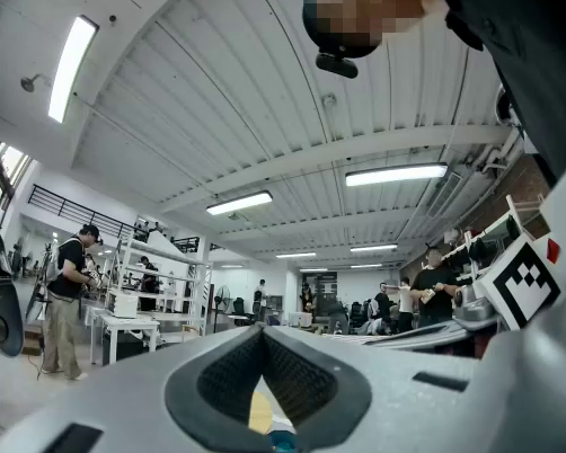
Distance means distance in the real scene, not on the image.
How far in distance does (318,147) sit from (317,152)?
0.076 meters

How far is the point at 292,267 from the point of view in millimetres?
5759

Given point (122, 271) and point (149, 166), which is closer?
point (122, 271)

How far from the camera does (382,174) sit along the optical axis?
1.873 m

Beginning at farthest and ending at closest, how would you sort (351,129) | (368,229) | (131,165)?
(368,229), (131,165), (351,129)

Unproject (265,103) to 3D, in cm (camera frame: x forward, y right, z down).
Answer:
(153.8, -14.4, -125.3)

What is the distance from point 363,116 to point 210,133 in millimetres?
1739

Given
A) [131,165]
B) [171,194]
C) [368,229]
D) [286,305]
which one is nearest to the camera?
[131,165]

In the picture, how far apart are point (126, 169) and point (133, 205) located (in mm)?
877

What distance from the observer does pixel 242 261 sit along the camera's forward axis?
5.757 metres

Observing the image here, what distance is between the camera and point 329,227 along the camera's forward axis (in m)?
3.925

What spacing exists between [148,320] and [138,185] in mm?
2494

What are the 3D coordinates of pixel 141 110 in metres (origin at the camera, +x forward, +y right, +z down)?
(1.342, -1.515, -1.361)

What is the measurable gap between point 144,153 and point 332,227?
383.6 cm

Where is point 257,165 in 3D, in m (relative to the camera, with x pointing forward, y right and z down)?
(2.309, -0.339, -0.864)

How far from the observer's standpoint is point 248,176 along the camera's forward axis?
235.3 centimetres

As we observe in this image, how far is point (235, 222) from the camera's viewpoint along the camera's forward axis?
4.113m

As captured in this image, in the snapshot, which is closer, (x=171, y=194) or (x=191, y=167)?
(x=191, y=167)

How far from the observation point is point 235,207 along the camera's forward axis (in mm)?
2669

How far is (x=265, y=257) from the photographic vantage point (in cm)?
553.8

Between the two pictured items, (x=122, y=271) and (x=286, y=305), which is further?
(x=286, y=305)

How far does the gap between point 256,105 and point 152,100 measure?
1108mm

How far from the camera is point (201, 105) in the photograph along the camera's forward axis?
1.470 m
